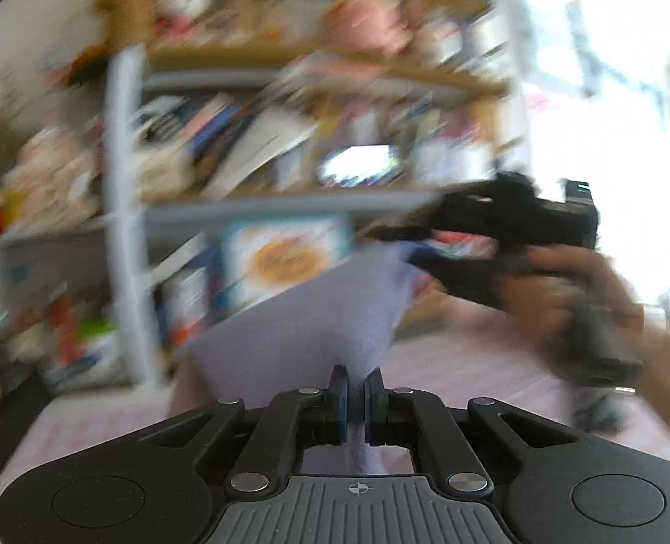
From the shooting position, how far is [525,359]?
1.964 feet

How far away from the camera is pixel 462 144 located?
2.556 feet

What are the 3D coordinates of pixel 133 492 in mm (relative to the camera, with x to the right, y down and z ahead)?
(-37, 39, 51)

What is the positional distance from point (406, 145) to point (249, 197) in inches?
13.98

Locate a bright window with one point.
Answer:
(610,59)

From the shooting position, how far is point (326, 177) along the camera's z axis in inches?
28.63

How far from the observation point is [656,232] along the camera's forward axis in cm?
167.3

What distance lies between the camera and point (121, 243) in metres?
0.54

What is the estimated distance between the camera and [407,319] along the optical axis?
0.78 m

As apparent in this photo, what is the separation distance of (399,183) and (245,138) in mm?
320

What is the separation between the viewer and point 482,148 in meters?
0.79

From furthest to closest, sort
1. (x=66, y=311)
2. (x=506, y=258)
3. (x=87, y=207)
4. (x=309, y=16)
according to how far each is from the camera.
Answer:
(x=309, y=16) > (x=66, y=311) > (x=87, y=207) > (x=506, y=258)

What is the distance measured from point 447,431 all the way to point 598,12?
2.62 metres

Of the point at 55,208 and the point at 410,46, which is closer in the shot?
the point at 55,208

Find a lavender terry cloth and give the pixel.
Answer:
[309, 323]

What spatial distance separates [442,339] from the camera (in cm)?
76.4

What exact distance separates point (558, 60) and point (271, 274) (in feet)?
5.41

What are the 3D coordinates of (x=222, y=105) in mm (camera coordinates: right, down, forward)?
(-218, -317, 637)

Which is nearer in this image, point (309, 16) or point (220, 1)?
point (220, 1)
